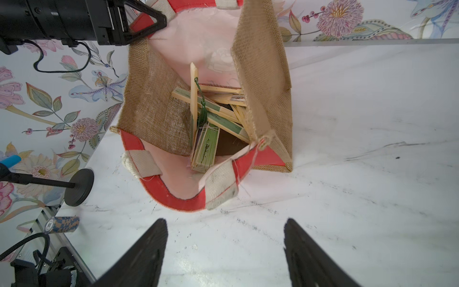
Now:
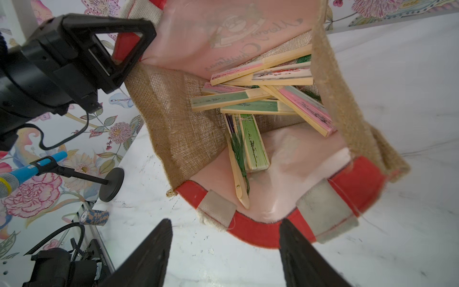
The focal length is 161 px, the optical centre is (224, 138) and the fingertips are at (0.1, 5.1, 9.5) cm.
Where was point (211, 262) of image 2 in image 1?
[195, 257]
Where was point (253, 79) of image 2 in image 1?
[231, 99]
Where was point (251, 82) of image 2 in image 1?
[228, 101]
